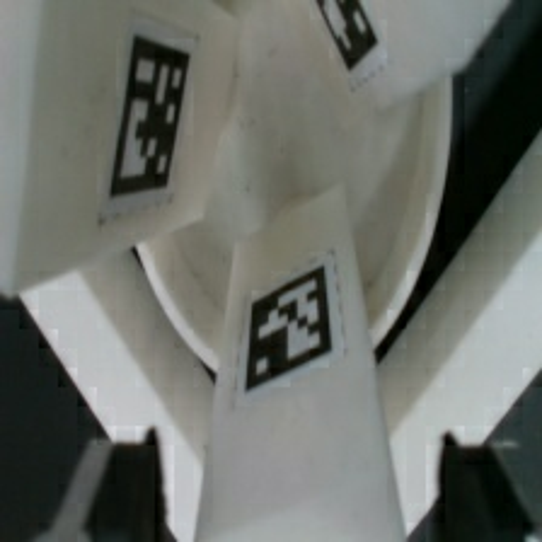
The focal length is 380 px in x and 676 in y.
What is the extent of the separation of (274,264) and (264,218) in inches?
1.47

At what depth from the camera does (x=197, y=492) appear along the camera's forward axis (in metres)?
0.136

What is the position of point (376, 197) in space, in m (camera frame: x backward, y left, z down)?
(-0.133, -0.035, -0.014)

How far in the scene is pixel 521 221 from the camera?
119mm

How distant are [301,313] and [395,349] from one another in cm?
7.0

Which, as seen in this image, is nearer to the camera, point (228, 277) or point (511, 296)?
point (511, 296)

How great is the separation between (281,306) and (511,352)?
74 mm

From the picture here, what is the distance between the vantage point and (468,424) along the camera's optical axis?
0.396 ft

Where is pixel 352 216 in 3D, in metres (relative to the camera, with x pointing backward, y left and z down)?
(-0.136, -0.027, -0.010)

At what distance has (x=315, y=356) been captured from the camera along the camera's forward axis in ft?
0.260

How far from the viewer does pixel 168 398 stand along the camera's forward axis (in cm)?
13.4

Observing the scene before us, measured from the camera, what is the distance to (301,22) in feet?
0.406

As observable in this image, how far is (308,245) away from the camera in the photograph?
0.104m

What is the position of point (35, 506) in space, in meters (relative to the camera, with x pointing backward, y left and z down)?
(-0.181, 0.114, 0.064)

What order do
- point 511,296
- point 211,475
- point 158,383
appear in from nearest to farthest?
point 211,475 → point 511,296 → point 158,383

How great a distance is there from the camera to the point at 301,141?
0.133 meters

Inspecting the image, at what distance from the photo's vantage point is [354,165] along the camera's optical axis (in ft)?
0.435

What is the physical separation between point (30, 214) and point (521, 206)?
0.435 ft

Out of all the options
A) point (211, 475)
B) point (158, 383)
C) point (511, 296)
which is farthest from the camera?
point (158, 383)

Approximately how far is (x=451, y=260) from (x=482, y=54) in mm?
41

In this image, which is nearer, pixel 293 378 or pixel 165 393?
pixel 293 378

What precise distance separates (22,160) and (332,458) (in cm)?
5.5

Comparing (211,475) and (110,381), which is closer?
(211,475)
